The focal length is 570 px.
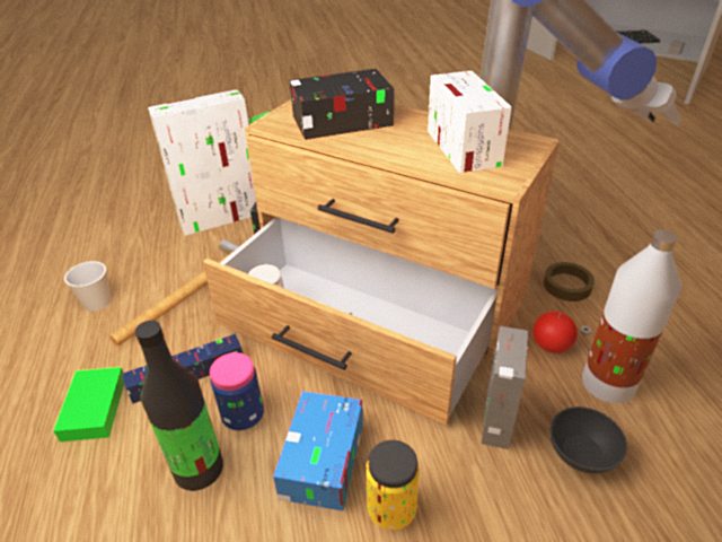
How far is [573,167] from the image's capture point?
5.109 feet

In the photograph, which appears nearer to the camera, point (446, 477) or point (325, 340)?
point (446, 477)

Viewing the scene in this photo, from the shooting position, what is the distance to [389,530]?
0.793m

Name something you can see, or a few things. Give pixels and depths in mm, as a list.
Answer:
- bottle (633, 321): 844 mm
- box (342, 103): 957 mm

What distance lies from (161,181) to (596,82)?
1.093 meters

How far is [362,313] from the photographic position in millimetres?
1120

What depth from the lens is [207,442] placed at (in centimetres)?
80.9

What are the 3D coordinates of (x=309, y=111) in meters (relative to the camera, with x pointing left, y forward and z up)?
(0.085, 0.949, 0.264)

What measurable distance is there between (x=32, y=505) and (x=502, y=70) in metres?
1.020

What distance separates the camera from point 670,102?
109.9 cm

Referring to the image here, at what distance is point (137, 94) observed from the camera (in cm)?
201.8

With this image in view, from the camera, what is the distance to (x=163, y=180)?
155.5 centimetres

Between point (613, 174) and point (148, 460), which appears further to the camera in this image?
point (613, 174)

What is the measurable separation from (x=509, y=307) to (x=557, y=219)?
43.4 cm

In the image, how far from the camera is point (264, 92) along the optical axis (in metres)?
2.008

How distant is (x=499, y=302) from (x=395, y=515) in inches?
14.77

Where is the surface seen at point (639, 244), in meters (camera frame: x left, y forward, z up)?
(-0.623, 1.288, 0.059)

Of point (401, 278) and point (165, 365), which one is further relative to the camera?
point (401, 278)
